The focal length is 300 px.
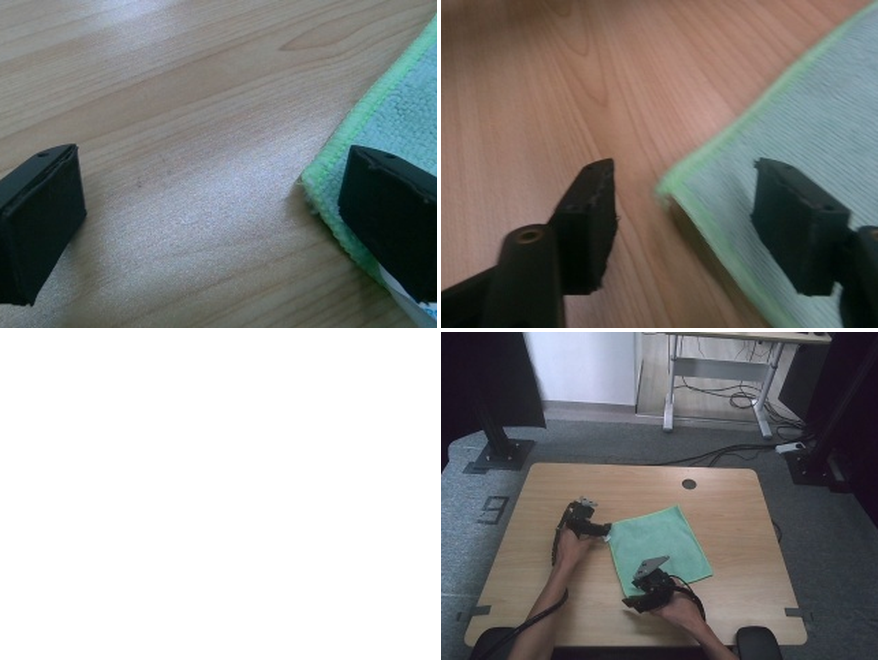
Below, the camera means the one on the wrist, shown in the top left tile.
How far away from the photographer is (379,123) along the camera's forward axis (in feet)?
0.35

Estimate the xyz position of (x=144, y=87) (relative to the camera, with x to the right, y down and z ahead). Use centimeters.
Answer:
(-3.0, -3.1, 11.7)

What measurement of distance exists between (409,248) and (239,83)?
80 mm

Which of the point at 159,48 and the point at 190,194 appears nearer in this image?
the point at 190,194

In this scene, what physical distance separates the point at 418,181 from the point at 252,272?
0.05 m

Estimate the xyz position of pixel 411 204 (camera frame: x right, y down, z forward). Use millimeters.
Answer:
(43, 9, 71)

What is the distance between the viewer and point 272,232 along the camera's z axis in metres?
0.10

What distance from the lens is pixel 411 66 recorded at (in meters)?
0.13

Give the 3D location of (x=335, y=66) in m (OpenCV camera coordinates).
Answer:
(0.050, -0.042, 0.131)

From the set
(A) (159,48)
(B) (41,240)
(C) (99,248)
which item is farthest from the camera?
(A) (159,48)

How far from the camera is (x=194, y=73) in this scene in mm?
122

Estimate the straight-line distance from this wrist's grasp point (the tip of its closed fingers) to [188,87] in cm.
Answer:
4.0

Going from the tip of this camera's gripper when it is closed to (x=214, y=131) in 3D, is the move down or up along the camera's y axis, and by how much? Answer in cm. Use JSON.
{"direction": "up", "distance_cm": 1.8}

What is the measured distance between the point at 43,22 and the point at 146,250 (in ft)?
0.37

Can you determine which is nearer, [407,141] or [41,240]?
[41,240]

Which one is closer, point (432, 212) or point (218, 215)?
point (432, 212)

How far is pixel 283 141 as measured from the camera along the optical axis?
11.3 cm

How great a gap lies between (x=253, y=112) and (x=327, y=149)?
0.03 metres

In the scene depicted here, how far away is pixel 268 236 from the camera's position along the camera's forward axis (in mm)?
97

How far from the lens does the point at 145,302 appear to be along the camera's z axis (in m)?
0.09

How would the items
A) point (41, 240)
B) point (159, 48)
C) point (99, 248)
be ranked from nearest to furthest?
point (41, 240) → point (99, 248) → point (159, 48)

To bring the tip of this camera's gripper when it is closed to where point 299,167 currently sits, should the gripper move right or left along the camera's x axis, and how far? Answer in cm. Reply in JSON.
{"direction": "right", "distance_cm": 2.9}

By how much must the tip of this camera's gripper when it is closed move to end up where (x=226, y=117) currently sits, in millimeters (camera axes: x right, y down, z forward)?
(3, -25, 2)

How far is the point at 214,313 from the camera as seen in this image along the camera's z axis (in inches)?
3.37

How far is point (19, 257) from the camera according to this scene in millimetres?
57
